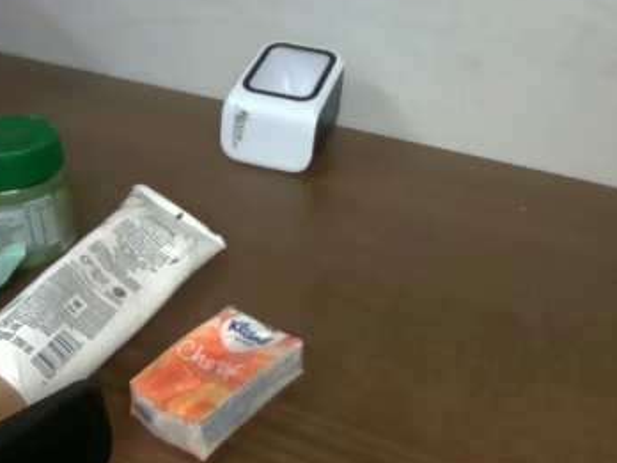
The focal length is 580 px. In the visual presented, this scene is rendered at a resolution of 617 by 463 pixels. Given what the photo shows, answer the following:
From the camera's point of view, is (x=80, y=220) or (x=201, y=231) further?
(x=80, y=220)

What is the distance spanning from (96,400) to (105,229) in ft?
0.93

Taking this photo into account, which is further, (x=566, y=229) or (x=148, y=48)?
(x=148, y=48)

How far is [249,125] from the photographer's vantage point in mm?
533

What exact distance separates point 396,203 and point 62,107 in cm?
37.9

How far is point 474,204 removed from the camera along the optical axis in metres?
0.52

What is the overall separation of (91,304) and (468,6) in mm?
424

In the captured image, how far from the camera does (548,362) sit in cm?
34.6

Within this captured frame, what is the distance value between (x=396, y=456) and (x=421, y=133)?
0.41 metres

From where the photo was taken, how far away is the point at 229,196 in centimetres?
50.5

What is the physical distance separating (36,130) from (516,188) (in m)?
0.41

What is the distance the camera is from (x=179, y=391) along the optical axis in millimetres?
290

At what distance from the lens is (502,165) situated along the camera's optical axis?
59.0 centimetres

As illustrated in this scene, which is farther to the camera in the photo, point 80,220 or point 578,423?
point 80,220

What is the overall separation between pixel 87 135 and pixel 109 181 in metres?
0.10

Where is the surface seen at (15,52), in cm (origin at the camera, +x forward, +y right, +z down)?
(77.9, -36.8, -22.9)

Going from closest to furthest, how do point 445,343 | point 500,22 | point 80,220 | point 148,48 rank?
point 445,343 → point 80,220 → point 500,22 → point 148,48

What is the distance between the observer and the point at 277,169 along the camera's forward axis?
0.55 meters

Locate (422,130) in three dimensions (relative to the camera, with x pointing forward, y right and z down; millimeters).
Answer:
(616, 126, -111)

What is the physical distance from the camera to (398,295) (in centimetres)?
39.9

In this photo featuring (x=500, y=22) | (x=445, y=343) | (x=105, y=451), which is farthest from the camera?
(x=500, y=22)

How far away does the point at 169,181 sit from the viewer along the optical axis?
52.0 centimetres

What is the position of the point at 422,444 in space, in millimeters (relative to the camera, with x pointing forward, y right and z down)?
(295, 59, 109)
